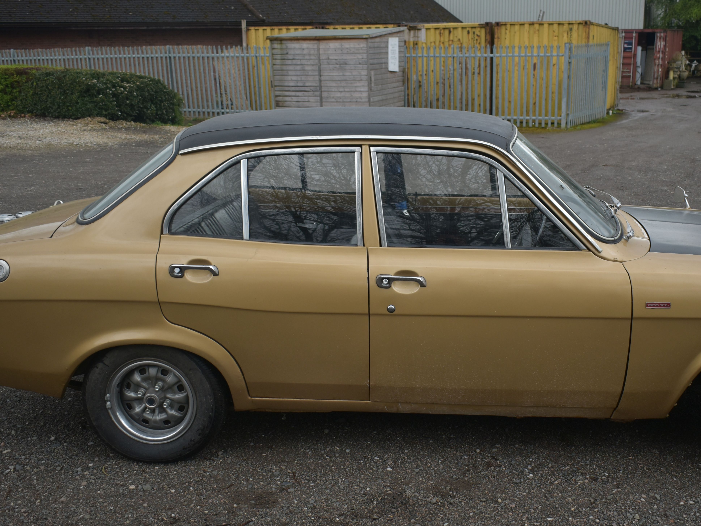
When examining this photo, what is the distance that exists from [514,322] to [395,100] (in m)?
16.6

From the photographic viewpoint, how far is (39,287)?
3.83 metres

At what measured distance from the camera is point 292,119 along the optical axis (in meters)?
4.02

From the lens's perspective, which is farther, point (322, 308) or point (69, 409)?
point (69, 409)

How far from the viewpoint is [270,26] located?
2526cm

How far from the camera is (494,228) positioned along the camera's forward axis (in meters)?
3.71

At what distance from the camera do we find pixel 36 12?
25.0 metres

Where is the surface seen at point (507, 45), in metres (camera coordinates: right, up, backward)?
(4.10, 5.68, -20.35)

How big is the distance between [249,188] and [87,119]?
55.4 feet

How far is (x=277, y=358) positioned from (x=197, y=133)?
1180 millimetres

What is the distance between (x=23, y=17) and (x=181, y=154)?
23.8 m

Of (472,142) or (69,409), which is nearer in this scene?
(472,142)

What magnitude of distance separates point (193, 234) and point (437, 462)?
1.66 metres

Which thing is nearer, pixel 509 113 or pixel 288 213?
pixel 288 213

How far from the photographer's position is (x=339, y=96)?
1844cm

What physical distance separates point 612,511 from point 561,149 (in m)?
13.4

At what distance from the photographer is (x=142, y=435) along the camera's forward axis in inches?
157

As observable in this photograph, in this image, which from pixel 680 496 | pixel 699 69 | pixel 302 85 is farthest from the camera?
pixel 699 69

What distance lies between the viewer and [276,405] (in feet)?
12.9

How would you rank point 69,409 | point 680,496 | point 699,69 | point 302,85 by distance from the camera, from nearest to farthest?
1. point 680,496
2. point 69,409
3. point 302,85
4. point 699,69

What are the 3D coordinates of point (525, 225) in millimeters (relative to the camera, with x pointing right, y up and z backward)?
(837, 179, -3688)

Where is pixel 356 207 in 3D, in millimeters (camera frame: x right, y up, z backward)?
(30, 267, -3775)

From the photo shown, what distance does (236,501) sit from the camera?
145 inches
